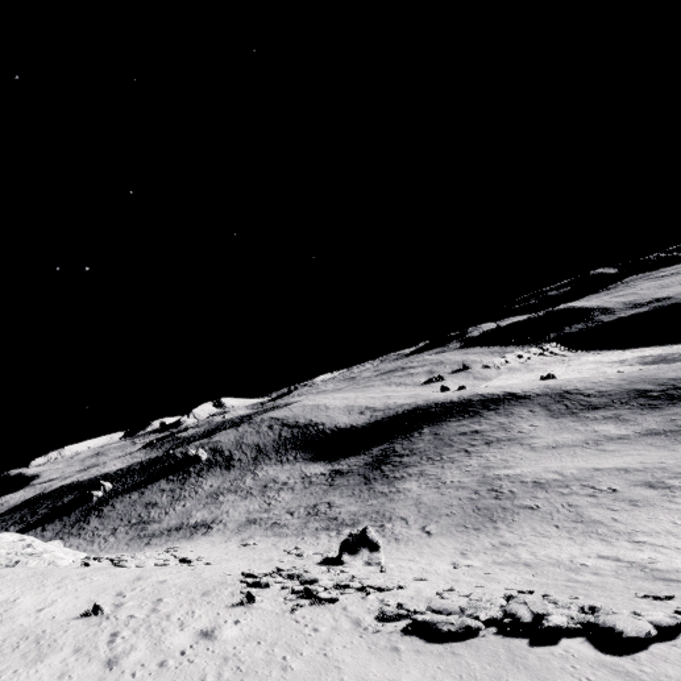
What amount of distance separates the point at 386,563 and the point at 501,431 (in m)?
38.5

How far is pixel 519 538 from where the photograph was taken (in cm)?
2840

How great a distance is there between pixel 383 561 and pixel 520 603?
14.6 metres

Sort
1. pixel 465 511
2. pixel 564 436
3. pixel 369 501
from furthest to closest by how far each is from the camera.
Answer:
pixel 564 436 > pixel 369 501 > pixel 465 511

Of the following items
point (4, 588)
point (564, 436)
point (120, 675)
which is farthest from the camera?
point (564, 436)

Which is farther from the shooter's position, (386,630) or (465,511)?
(465,511)

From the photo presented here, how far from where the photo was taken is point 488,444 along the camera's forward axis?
186 feet

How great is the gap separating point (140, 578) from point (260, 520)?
3448 centimetres

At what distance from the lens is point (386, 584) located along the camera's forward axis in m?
20.0

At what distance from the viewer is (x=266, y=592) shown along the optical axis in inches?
806

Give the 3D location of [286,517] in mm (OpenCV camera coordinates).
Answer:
(-7231, 23776, 55484)

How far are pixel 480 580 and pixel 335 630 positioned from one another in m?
10.2

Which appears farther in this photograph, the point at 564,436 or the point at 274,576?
the point at 564,436

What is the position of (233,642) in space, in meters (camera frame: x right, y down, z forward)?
(-3.84, 10.91, 14.86)

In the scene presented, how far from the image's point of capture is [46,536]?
77.7 meters

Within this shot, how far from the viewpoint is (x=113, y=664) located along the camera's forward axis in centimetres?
1382

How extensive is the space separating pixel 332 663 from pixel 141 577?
57.1 feet

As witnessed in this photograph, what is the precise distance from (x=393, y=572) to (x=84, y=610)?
16.4 m

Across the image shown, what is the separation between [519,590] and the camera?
725 inches

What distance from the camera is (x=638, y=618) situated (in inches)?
528

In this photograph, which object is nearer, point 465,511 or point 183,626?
point 183,626

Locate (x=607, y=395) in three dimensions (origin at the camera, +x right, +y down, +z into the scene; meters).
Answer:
(40.52, 8.77, 64.87)

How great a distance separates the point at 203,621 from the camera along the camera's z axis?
17.0 m
